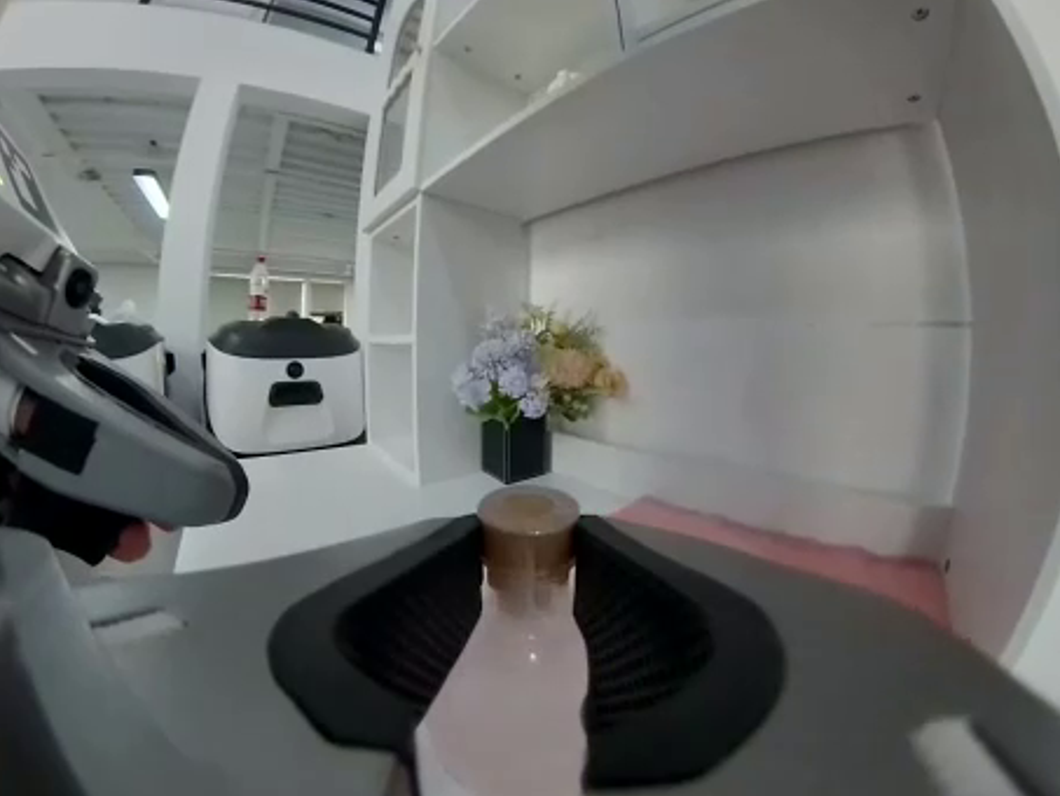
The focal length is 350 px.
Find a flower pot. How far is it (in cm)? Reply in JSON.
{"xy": [518, 453], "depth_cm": 58.3}
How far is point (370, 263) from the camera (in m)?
0.742
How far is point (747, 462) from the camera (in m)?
0.412
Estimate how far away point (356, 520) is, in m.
0.432
